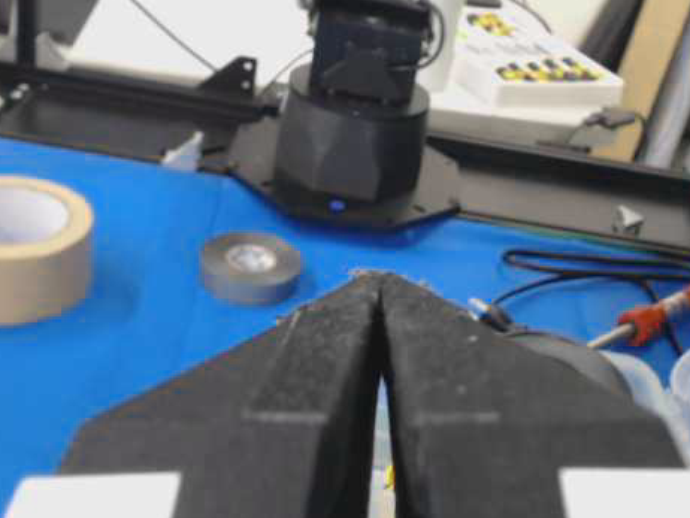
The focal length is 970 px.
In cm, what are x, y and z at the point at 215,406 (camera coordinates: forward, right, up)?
(9.3, -1.2, -1.4)

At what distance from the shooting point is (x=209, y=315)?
0.627 metres

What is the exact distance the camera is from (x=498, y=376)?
0.101m

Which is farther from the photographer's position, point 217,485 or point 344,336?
point 344,336

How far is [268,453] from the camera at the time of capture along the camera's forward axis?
0.272 ft

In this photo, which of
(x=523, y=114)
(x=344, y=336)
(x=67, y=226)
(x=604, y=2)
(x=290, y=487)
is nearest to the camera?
(x=290, y=487)

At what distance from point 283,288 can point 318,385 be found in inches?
21.86

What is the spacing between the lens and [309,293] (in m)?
0.678

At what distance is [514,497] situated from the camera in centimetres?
7.8

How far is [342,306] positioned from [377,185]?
2.066 feet

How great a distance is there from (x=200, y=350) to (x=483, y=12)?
0.830 m

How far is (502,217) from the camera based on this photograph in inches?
31.15

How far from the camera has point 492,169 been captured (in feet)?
2.950

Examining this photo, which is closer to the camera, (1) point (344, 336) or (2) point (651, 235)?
(1) point (344, 336)

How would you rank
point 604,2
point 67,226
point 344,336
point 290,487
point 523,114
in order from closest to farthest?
1. point 290,487
2. point 344,336
3. point 67,226
4. point 523,114
5. point 604,2

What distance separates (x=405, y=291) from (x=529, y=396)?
0.047 metres

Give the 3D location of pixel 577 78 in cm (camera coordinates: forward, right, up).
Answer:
(107.4, 25.9, 20.2)

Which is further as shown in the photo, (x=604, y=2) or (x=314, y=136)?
(x=604, y=2)

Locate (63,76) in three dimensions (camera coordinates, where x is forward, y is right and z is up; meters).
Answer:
(0.974, -0.278, 0.180)

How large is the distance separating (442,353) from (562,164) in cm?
81.0

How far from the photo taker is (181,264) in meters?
0.678

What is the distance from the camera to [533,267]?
71.8 centimetres

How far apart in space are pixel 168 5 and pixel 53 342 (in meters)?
0.721
